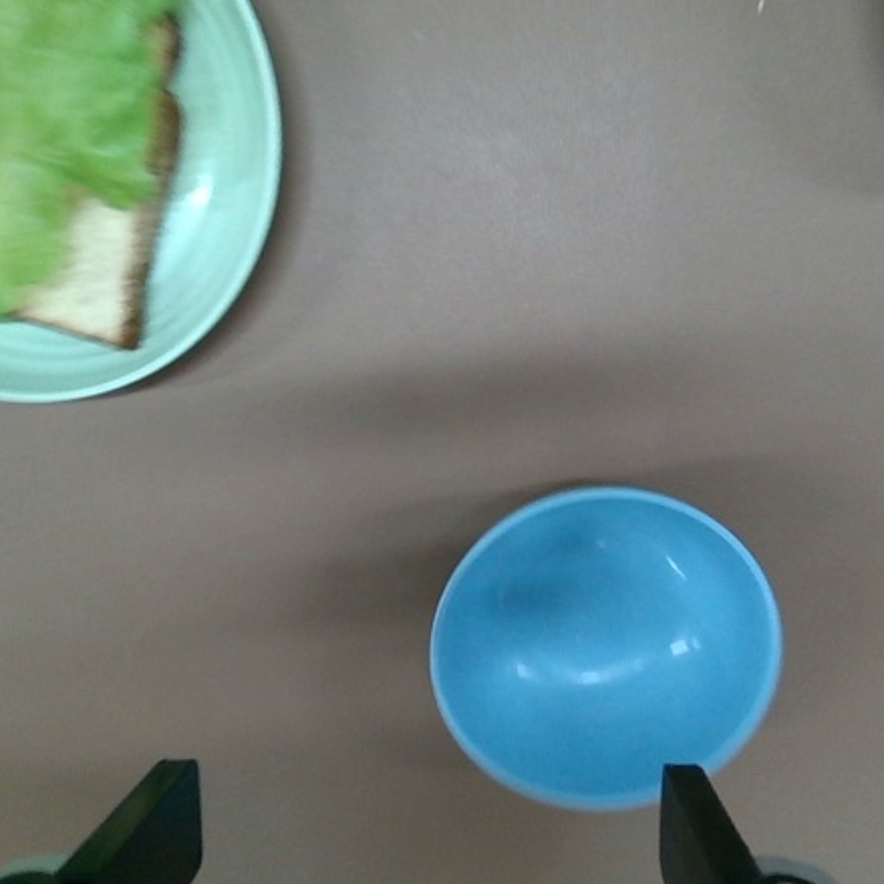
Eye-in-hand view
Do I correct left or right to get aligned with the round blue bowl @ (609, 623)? right
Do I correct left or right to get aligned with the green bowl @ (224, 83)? left
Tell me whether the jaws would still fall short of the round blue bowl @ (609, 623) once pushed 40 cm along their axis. no
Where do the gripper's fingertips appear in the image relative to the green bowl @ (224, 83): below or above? In the image, the gripper's fingertips are below the green bowl @ (224, 83).
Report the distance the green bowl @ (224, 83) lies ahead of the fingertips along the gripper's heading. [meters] Roughly 0.140 m ahead of the tips.
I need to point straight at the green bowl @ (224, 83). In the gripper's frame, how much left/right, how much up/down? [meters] It's 0.086 m to the left and 0.200 m up.
